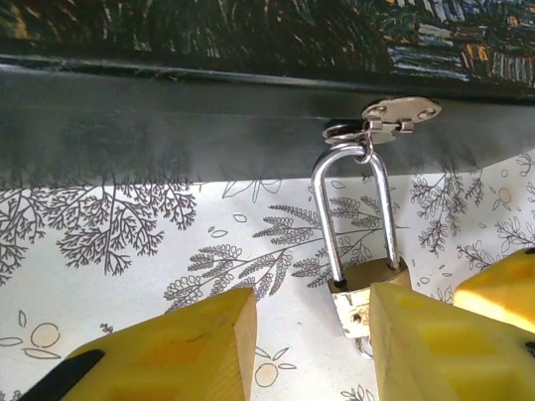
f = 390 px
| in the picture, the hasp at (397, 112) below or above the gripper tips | Above |
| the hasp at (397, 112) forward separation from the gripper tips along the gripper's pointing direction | 2.7cm |
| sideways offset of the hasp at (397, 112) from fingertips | Right by 2.2cm |
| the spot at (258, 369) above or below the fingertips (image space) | Below |
